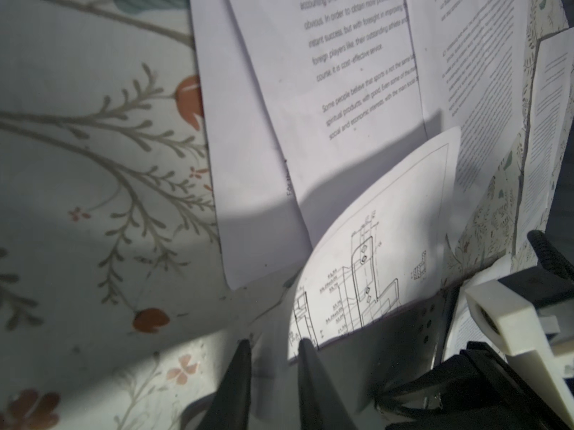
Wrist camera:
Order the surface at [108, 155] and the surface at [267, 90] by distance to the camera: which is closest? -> surface at [108, 155]
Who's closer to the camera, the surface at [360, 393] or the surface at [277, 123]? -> surface at [277, 123]
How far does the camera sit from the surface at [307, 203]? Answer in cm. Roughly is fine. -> 12
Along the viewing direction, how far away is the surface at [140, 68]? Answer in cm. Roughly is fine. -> 7
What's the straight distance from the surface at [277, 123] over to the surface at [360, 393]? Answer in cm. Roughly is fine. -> 19
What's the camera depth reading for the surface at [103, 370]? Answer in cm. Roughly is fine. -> 8
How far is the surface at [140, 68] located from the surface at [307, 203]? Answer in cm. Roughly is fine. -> 8
